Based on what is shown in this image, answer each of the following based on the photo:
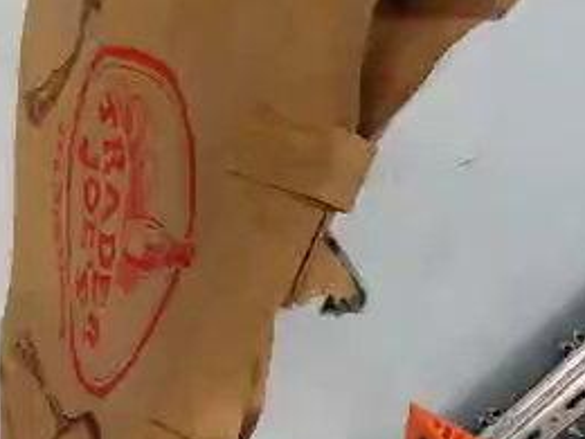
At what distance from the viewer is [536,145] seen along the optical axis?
0.510 metres

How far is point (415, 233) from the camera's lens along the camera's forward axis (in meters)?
0.506

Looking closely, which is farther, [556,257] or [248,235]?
[556,257]

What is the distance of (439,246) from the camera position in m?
0.515

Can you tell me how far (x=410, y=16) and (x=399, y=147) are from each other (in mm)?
307

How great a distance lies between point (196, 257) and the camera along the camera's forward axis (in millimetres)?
196

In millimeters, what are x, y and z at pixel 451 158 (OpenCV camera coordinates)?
(128, -47, 495)

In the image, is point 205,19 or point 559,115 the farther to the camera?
point 559,115

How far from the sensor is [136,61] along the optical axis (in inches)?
9.01

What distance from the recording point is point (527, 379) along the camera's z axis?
0.575 metres

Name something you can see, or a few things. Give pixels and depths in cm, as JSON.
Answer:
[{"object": "bag", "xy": [203, 172], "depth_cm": 19.5}]

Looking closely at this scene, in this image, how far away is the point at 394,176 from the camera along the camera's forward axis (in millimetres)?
487

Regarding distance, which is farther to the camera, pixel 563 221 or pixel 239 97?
pixel 563 221

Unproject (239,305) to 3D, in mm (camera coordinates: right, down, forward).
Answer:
(-17, 28, 174)

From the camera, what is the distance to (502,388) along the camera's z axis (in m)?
0.573

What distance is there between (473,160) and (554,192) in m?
0.083

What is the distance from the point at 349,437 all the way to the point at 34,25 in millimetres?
465

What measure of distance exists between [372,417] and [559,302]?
0.205m
